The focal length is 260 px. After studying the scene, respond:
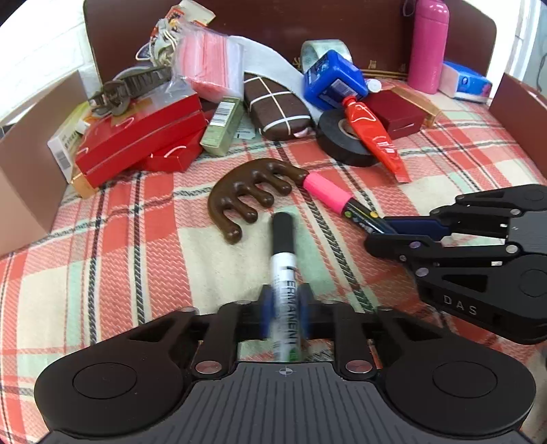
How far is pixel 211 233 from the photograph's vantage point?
0.193m

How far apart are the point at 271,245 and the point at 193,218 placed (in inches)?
2.95

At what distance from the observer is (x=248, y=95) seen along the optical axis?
0.259 meters

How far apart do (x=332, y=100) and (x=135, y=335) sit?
0.281 meters

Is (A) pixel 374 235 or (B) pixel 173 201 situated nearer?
(A) pixel 374 235

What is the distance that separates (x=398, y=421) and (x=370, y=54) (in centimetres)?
51.0

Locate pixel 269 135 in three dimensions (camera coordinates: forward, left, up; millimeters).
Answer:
(256, 15, 102)

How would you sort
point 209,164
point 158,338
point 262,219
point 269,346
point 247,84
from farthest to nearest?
point 247,84
point 209,164
point 262,219
point 269,346
point 158,338

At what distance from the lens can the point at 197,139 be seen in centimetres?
23.0

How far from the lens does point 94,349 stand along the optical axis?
2.20 inches

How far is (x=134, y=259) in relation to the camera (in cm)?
17.8

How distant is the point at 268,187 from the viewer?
0.724 feet

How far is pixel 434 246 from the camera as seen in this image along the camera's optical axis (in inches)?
5.17

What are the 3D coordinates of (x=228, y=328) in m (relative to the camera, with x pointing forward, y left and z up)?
(0.080, 0.018, -0.032)

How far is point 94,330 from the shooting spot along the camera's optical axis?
142 mm

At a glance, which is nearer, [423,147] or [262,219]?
[262,219]

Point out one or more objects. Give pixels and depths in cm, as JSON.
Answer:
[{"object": "white permanent marker", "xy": [284, 270], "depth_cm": 14.8}, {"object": "brown pouch", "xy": [277, 106], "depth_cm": 25.1}, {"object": "brown wooden comb", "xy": [253, 195], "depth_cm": 20.6}, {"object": "zip bag", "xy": [205, 65], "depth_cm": 21.8}, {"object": "red tube", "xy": [373, 137], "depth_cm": 23.2}, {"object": "blue bottle", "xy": [335, 82], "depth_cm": 23.6}]

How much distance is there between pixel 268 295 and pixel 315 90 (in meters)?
0.231
